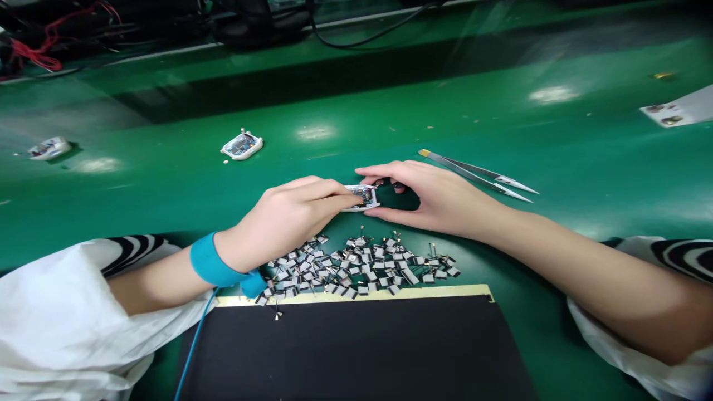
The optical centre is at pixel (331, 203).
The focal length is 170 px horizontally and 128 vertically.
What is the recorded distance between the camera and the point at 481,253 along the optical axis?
0.511ft

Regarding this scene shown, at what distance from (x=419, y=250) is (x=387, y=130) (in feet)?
0.648

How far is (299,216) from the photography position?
0.374ft

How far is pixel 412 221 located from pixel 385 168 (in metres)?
0.066

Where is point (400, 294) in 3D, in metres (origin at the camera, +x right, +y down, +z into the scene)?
(0.059, 0.103, 0.147)

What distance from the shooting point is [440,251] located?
0.161 metres

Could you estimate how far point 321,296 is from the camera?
0.151 m

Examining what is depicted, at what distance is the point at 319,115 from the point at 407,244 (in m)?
0.256

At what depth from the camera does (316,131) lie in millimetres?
237

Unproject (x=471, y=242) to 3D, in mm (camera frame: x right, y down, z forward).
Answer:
(129, 48, 159)

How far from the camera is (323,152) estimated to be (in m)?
0.222

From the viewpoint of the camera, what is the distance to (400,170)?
139 mm

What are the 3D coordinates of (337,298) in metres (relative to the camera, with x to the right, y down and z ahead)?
(0.005, 0.108, 0.149)

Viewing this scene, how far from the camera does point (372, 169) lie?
0.509 ft

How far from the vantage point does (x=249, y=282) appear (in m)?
0.147
